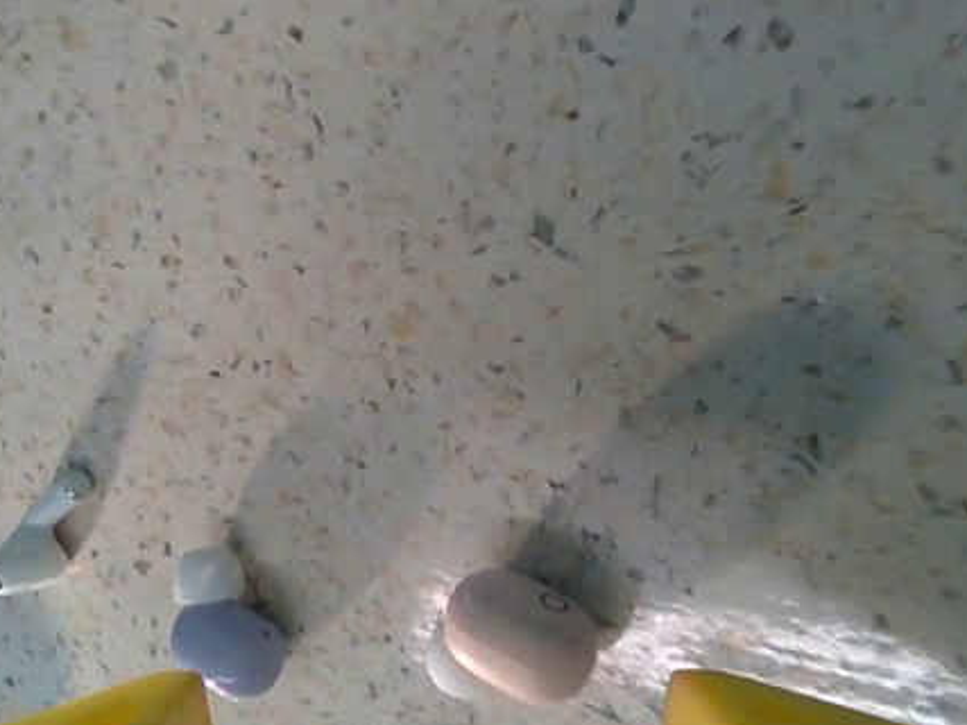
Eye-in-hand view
Is the white stemmed earbud at (x=37, y=556) closest to the right or left edge of the photo? Left
Which side of the white stemmed earbud at (x=37, y=556) is the pink earbud at (x=526, y=633) not on, right or left? Left
An arrow drawn on the photo from the lilac earbud at (x=227, y=637) to the pink earbud at (x=526, y=633) points which way horizontally, right or left? Right
Would the lilac earbud at (x=227, y=637) mostly fit inside a crop of the image's left half? Yes
